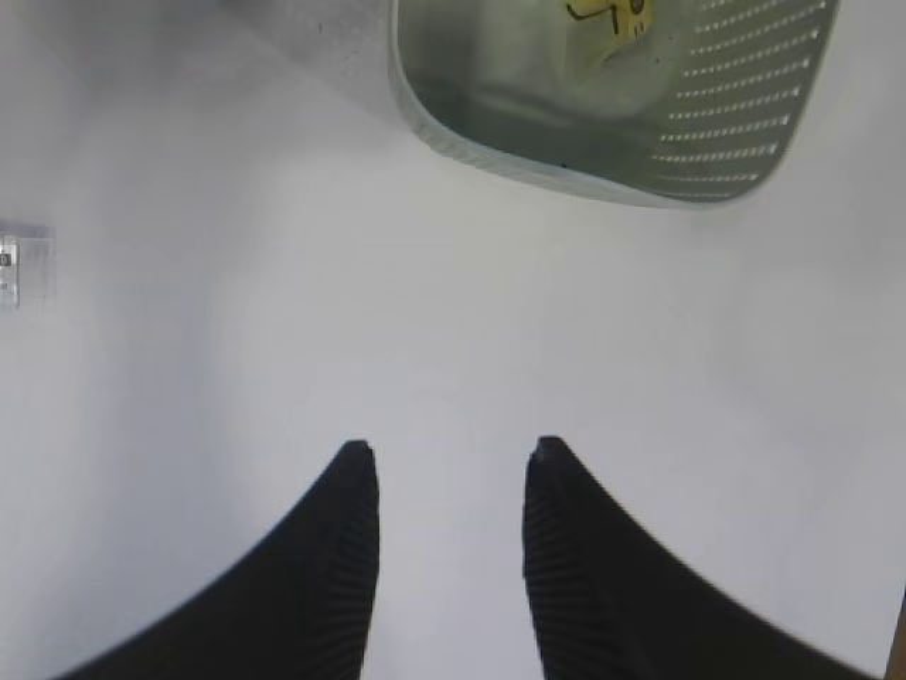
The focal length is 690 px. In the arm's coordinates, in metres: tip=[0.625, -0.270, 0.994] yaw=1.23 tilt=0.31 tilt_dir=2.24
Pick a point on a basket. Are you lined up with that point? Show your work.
Basket: at (736, 126)
Where the gripper would land: (365, 298)
Gap right in the picture ≈ 0.150 m
Gap up in the picture ≈ 0.074 m
Picture right, in the arm's axes = (cos(yaw), sin(yaw)) = (cos(1.23), sin(1.23)) = (0.334, 0.942)
Picture up, in the arm's axes = (-sin(yaw), cos(yaw)) = (-0.942, 0.334)
Move = gap right * picture right + gap up * picture up = 0.150 * (0.334, 0.942) + 0.074 * (-0.942, 0.334) = (-0.020, 0.166) m
New position = tip + move = (0.625, -0.270) + (-0.020, 0.166) = (0.605, -0.104) m
Distance to move = sqrt((-0.020)^2 + 0.166^2) = 0.167 m
Lined up (within 0.02 m)? 0.167 >= 0.02, so no
